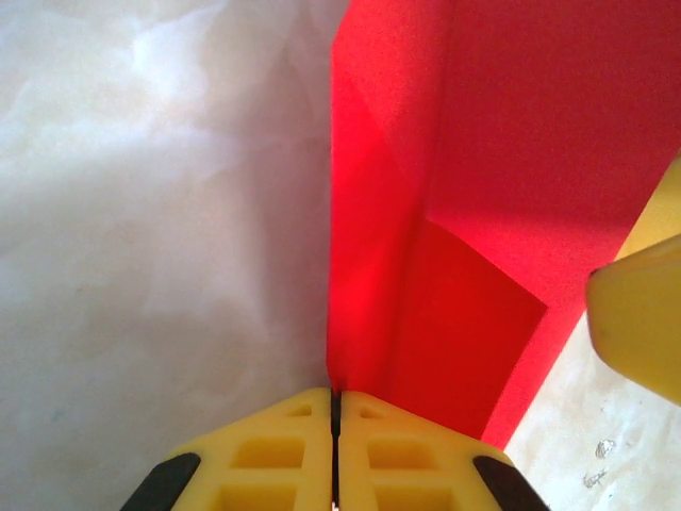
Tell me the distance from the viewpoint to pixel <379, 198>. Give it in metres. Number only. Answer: 0.088
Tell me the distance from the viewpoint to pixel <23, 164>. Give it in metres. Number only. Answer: 0.069
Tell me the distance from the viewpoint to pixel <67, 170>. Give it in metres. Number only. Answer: 0.072
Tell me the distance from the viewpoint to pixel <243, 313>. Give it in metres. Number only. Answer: 0.086
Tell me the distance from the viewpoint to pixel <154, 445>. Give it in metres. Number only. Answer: 0.080
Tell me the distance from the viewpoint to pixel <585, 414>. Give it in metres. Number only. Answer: 0.137
